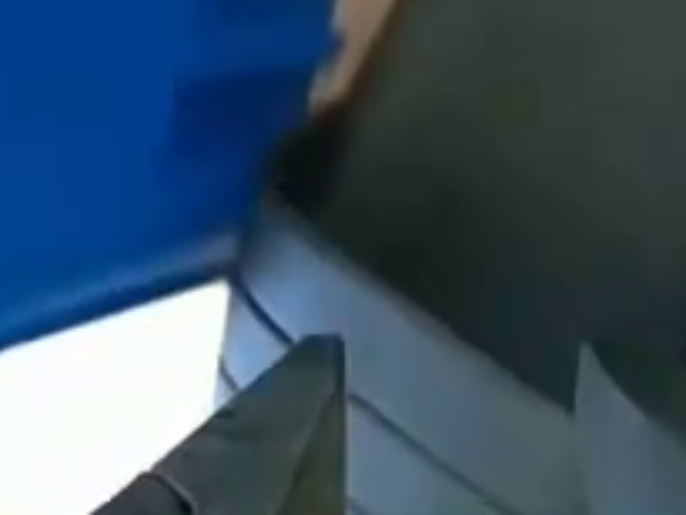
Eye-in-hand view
Q: Range to point 597,168? [millimetres]
A: In this image, the depth of point 597,168 is roughly 210 mm.
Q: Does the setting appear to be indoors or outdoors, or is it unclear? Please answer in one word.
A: Unclear
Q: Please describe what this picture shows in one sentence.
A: The picture is a blurry close-up showing a bright blue surface at the upper left, a dark greyish-green area at the upper right, a pale grey-blue banded surface with dark lines below, a bright white patch at the lower left, and pointed gripper fingers at the bottom.
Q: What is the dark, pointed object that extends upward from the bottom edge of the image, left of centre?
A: It appears to be a finger of the gripper.
Q: What's the camera depth reading for the point located at 430,479? [millimetres]
A: Relative to the camera, the point located at 430,479 sits at a depth of 202 mm.
Q: From this vantage point, how far off is point 517,195? [millimetres]
A: In camera coordinates, point 517,195 has a depth of 221 mm.
